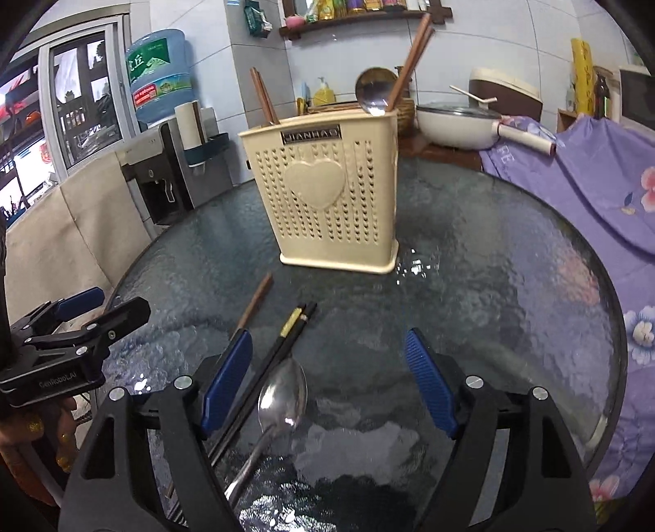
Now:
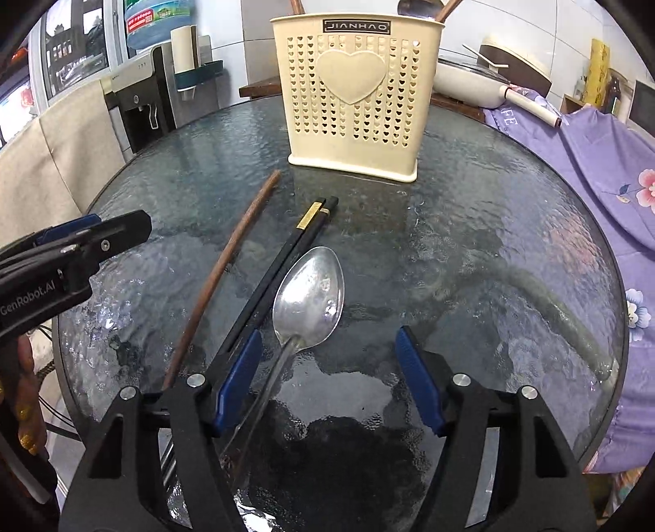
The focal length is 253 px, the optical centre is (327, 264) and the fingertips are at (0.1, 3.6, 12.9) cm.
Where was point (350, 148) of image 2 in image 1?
[329, 248]
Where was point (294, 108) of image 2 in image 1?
[275, 215]
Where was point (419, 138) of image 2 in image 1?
[390, 231]
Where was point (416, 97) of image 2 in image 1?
[377, 196]
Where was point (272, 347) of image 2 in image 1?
[257, 430]
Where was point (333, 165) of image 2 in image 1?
[317, 264]
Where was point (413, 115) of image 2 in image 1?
[378, 213]
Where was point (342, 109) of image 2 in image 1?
[314, 214]
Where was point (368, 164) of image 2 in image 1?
[347, 261]
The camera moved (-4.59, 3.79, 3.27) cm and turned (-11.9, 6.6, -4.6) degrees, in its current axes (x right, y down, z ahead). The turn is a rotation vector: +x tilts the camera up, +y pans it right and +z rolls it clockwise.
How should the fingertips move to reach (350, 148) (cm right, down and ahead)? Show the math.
Match in image 1: (329, 248)
Lens distortion: small
With the camera's turn undone = (329, 248) rotated by (11.9, -6.6, 4.6) degrees = (303, 193)
Shift in x = 303 - 350 = -47 px
Pixels from centre = 303 - 327 = -24 px
Depth = (focal length * move right - pixels from centre * move ahead) / shift = (253 * (-4.59) - (-24) * 3.27) / (-47) = (-1161.27 - (-78.48)) / (-47) = -1082.79 / (-47) = 23.0 cm
Right of the camera ≈ 2.3 cm
Down from the camera ≈ -11.4 cm
From the fingertips = (right, down, depth) - fingertips = (2.3, -11.4, 23.0) - (0.1, 3.6, 12.9) = (2.2, -15.0, 10.1) cm
Between the fingers? no
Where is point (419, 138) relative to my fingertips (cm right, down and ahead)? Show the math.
Match in image 1: (390, 231)
Lens distortion: too large to triangulate
Estimated depth ≈ 19.3 cm
Right of the camera ≈ 8.2 cm
Down from the camera ≈ -11.2 cm
From the fingertips = (right, down, depth) - fingertips = (8.2, -11.2, 19.3) - (0.1, 3.6, 12.9) = (8.1, -14.8, 6.4) cm
Between the fingers? no
